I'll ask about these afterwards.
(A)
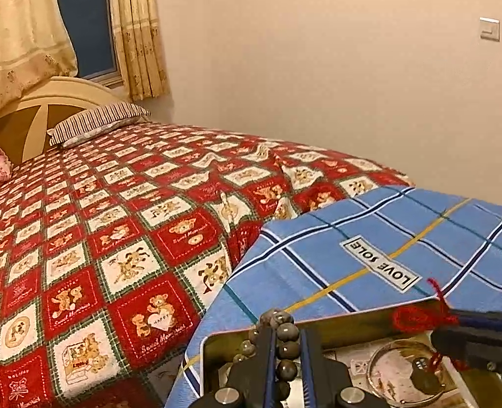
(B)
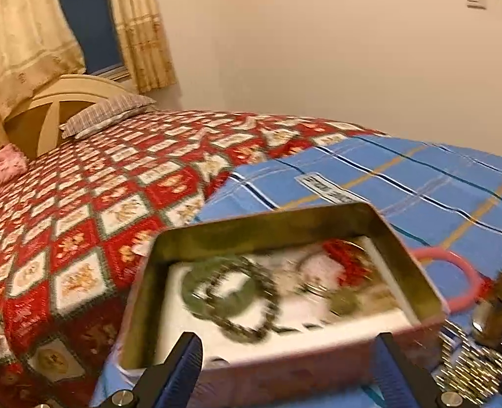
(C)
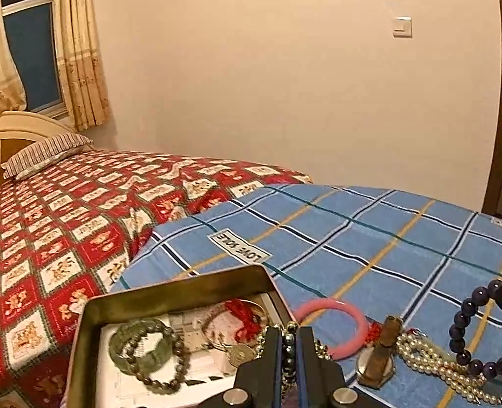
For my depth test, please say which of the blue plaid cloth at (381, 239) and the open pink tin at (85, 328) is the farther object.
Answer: Out of the blue plaid cloth at (381, 239) and the open pink tin at (85, 328), the one further from the camera is the blue plaid cloth.
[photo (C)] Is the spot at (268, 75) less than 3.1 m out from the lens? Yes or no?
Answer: yes
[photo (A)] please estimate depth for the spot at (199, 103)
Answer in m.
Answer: The distance between the camera and the spot at (199, 103) comes out to 2.4 m.
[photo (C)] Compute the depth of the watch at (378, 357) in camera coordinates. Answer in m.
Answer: The depth of the watch at (378, 357) is 0.2 m.
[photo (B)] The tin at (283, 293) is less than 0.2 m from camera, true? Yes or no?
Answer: no
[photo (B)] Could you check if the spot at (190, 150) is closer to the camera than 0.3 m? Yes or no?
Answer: no
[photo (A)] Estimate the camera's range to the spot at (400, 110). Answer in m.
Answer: The distance between the lens and the spot at (400, 110) is 1.3 m.
